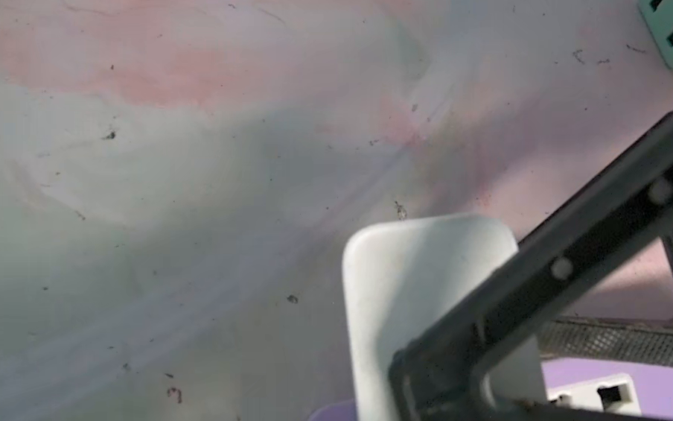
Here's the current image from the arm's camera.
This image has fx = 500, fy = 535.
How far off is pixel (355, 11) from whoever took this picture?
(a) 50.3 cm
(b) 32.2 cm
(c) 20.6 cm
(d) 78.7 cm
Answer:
c
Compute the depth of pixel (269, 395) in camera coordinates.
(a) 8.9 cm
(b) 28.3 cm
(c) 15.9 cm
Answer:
c
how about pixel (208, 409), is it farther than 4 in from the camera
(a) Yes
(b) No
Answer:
a
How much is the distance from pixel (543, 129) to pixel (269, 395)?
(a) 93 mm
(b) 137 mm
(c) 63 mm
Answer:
b
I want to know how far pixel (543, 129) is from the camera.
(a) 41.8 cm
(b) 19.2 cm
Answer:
b
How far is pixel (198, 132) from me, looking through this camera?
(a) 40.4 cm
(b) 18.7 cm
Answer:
b
